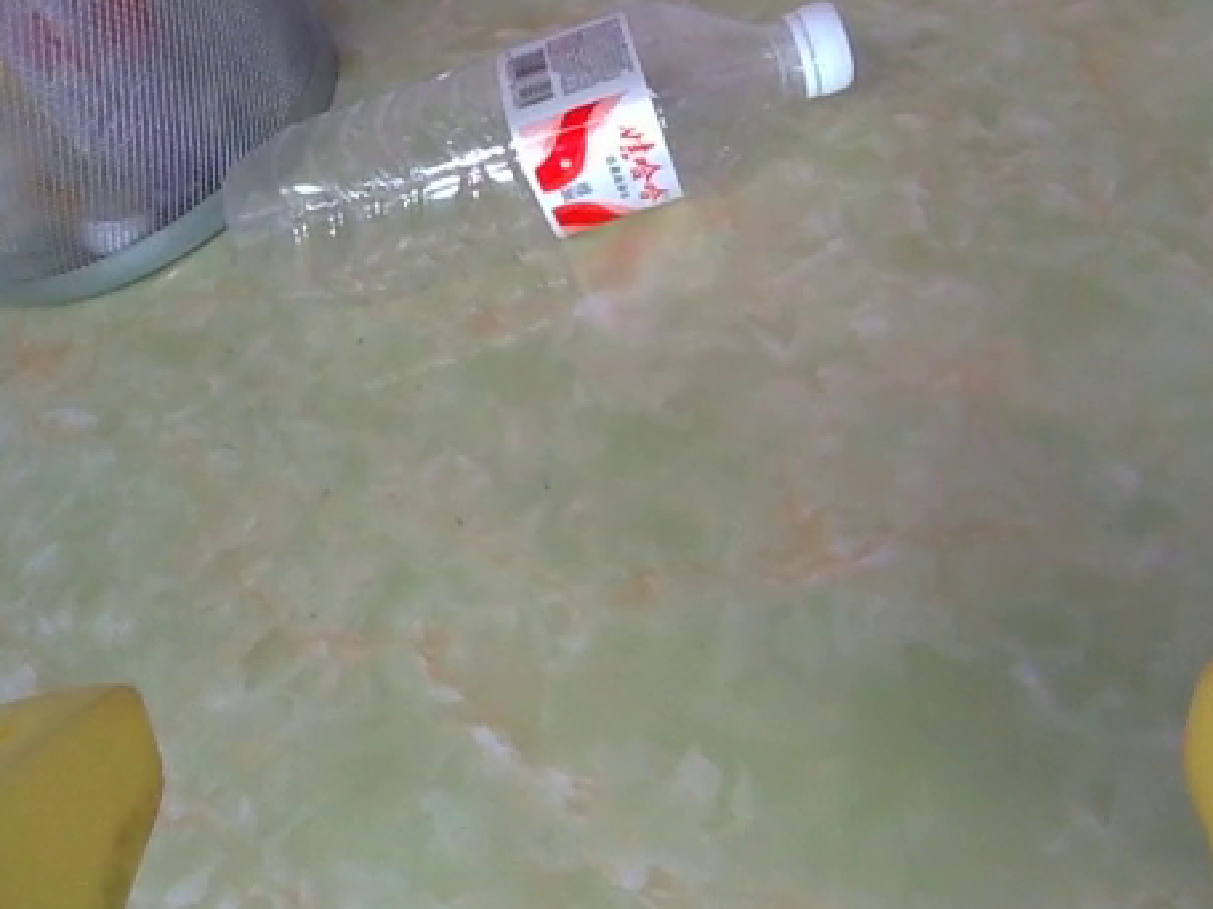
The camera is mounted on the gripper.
(1) If the labelled bottle at (x=607, y=118) were nudged slightly rightward in the image, would it get farther sideways from the white cap at (x=815, y=25)?
a) yes
b) no
Solution: b
(2) To line the white cap at (x=815, y=25) up vertically with the labelled bottle at (x=607, y=118) in the picture, must the white cap at (x=815, y=25) slide to the right?
a) yes
b) no
Solution: b
